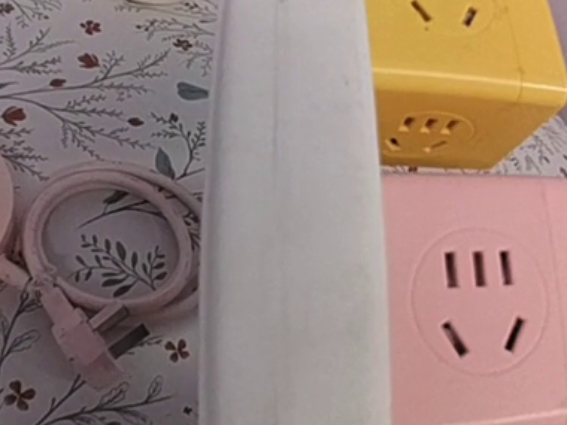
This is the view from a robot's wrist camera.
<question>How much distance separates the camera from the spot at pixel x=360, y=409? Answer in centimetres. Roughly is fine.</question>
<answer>approximately 7 centimetres</answer>
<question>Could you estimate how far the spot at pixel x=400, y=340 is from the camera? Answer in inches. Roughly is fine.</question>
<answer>approximately 4 inches</answer>
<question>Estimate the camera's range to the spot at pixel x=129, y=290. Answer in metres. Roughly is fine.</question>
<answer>approximately 0.26 metres</answer>
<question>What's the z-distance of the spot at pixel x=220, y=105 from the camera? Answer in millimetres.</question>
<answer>approximately 86 millimetres</answer>
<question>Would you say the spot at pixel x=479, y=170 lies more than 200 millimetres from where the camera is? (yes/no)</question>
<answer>no</answer>
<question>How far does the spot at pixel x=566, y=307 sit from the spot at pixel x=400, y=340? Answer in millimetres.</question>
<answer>approximately 39 millimetres</answer>
